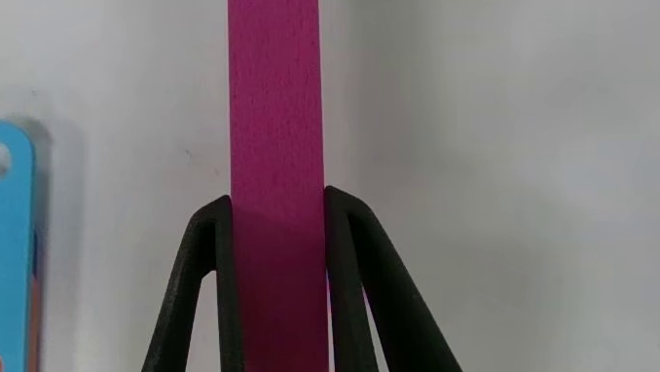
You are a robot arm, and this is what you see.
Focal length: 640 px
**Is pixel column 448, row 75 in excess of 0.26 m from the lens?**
No.

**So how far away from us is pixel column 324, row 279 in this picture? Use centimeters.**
Around 12.6 cm.

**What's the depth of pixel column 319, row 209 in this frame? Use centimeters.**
Around 12.8 cm.

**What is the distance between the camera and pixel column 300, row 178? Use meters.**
Around 0.129 m.

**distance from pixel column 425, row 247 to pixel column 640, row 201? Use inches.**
Around 2.2 in.

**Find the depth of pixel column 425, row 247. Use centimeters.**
Around 16.5 cm.

